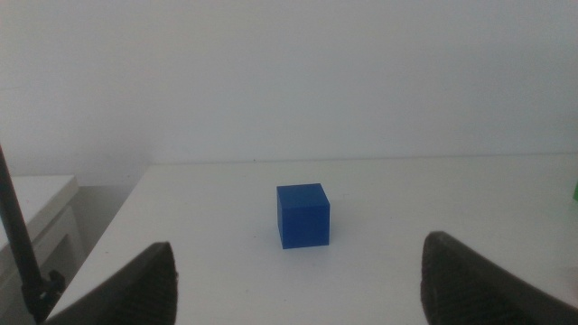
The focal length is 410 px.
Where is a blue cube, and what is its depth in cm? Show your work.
Location: (302, 199)
Edge pixels: (301, 185), (305, 245)
Apparent size = √((305 - 301)² + (245 - 185)²) = 60 px
Real size ≈ 7.0 cm
Depth = focal length × real size / apparent size = 410 × 7.0 / 60 = 47.8 cm
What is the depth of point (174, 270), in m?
0.119
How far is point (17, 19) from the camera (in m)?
0.569
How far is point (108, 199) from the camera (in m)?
0.691
